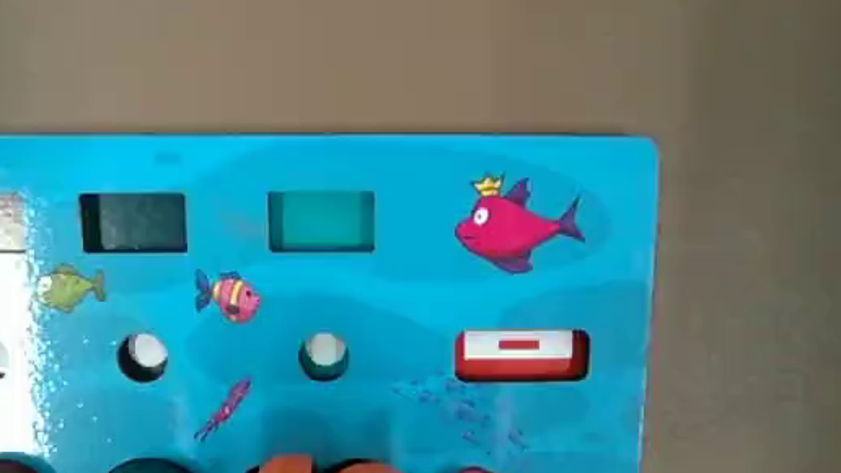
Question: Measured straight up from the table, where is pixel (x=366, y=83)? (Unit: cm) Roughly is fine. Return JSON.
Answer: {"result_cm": 0}

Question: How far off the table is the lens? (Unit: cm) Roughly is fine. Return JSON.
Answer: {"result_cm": 16}

